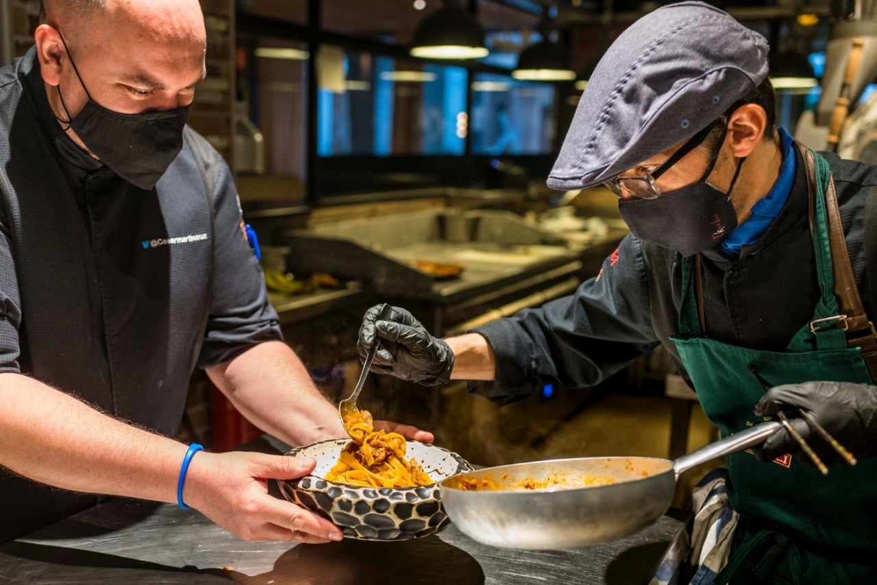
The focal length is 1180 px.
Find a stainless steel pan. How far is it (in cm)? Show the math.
Position in the image: (576, 498)
Edges: (453, 522), (779, 427)
Apparent size = sqrt((779 - 453)**2 + (522 - 427)**2) = 340 px
Actual size ~ 33.0 cm
Depth = focal length * actual size / apparent size = 1180 * 33.0 / 340 = 114.5 cm
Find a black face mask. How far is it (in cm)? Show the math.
Position in the image: (128, 137)
Edges: (58, 94), (174, 158)
Apparent size = sqrt((174 - 58)**2 + (158 - 94)**2) = 132 px
Actual size ~ 16.7 cm
Depth = focal length * actual size / apparent size = 1180 * 16.7 / 132 = 149.3 cm
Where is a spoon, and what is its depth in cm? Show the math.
Position in the image: (350, 401)
Edges: (344, 429), (388, 305)
Apparent size = sqrt((388 - 344)**2 + (429 - 305)**2) = 132 px
Actual size ~ 16.4 cm
Depth = focal length * actual size / apparent size = 1180 * 16.4 / 132 = 146.6 cm
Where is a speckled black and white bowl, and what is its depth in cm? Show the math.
Position in the image: (375, 500)
Edges: (281, 490), (440, 497)
Apparent size = sqrt((440 - 281)**2 + (497 - 490)**2) = 159 px
Actual size ~ 17.1 cm
Depth = focal length * actual size / apparent size = 1180 * 17.1 / 159 = 126.9 cm
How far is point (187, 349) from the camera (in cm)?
166.7
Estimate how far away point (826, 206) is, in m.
1.313
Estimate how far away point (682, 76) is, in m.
1.215
